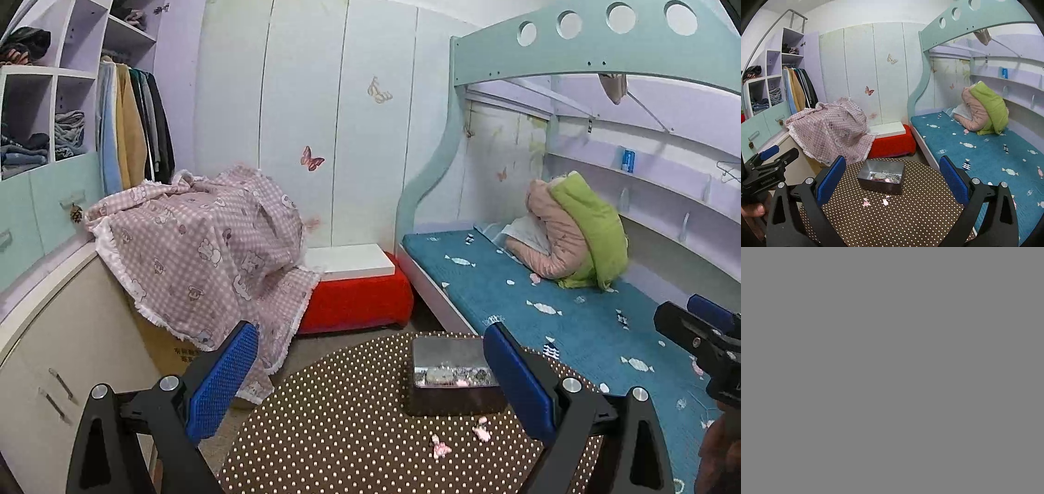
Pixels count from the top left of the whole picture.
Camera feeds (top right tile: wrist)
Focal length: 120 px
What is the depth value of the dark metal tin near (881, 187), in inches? The dark metal tin near (881, 187) sits about 12.8 inches away.
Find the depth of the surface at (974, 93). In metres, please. I'd say 1.040 metres.
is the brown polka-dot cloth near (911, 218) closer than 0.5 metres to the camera Yes
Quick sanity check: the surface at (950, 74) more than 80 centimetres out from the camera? Yes
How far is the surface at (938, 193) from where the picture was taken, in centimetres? The surface at (938, 193) sits about 30.5 centimetres away.
